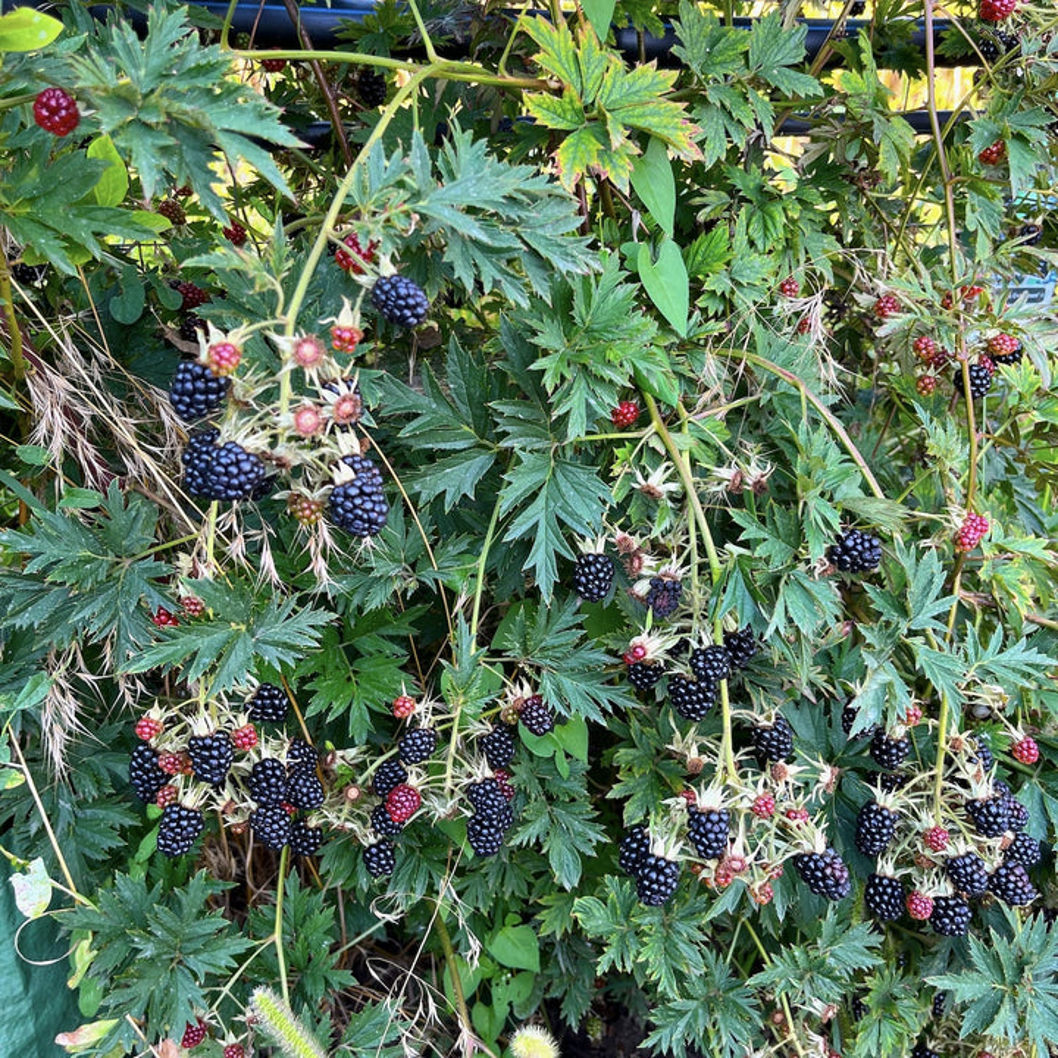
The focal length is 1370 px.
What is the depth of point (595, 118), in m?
0.510
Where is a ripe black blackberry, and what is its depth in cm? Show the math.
Position in the image: (359, 500)
Edges: (359, 456), (362, 538)
Apparent size = √((362 - 359)² + (538 - 456)²) = 82 px
Real size ≈ 2.6 cm
Depth = focal length × real size / apparent size = 1370 × 2.6 / 82 = 43.4 cm
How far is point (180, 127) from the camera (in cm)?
42.6
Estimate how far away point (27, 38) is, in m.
0.432
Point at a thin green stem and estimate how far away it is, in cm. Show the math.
Position in the image: (279, 925)
Edges: (284, 845), (285, 1002)
Apparent size = √((285 - 284)² + (1002 - 845)²) = 157 px
Real size ≈ 6.3 cm
Depth = focal length × real size / apparent size = 1370 × 6.3 / 157 = 55.0 cm
